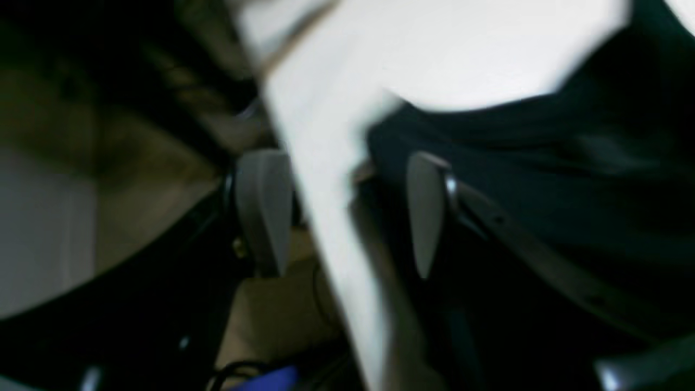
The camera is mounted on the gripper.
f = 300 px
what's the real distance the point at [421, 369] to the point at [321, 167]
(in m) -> 0.14
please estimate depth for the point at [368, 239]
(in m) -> 0.20
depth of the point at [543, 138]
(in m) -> 0.19
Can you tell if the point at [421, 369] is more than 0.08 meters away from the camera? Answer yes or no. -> Yes.
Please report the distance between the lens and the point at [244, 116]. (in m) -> 1.21
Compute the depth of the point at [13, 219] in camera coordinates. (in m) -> 1.19
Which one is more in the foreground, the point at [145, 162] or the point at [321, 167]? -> point at [321, 167]
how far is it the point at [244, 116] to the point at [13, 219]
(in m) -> 1.03
